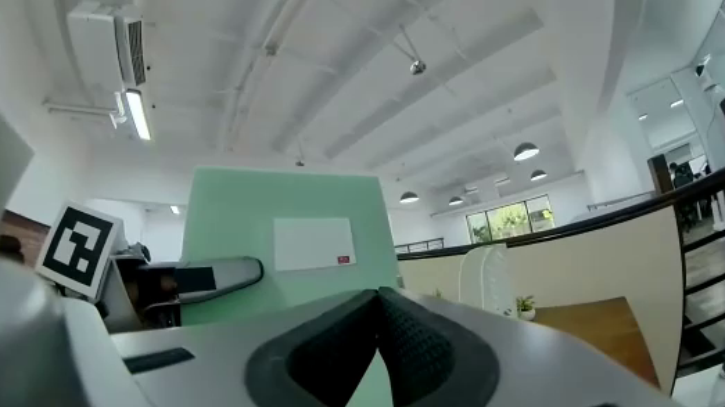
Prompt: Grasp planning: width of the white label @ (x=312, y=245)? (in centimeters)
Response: It measures about 5.6 cm.

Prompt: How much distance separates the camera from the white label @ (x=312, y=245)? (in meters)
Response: Somewhere near 0.223 m.

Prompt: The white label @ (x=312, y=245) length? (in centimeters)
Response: Approximately 9.0 cm.

